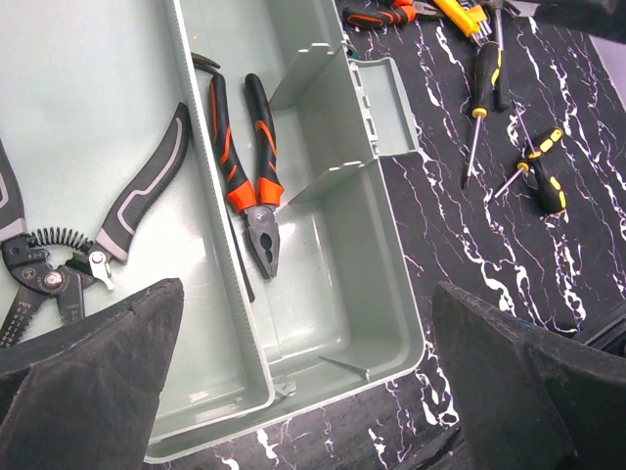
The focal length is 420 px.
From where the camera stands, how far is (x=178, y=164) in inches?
10.05

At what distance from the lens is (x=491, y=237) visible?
1.652ft

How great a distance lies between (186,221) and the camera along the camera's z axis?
25.4cm

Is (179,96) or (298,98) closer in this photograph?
(179,96)

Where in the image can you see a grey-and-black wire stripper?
[47,277]

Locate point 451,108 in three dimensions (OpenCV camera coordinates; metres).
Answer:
(0.171, -0.157, 0.524)

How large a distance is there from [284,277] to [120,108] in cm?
20.6

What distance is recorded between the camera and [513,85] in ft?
1.874

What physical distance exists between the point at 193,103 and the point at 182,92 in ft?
0.102

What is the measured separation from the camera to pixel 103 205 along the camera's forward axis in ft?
0.789

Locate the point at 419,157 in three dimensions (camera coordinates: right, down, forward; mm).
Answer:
(123, -90, 491)

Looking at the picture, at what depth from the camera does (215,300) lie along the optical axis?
0.248 meters

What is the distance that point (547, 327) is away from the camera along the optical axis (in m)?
0.506

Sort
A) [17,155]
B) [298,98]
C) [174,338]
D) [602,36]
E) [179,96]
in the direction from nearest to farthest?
[174,338], [17,155], [179,96], [602,36], [298,98]

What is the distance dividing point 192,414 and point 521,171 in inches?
19.39

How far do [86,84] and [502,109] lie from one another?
1.622ft

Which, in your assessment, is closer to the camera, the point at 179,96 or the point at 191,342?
the point at 191,342

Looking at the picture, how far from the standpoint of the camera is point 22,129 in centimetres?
23.4
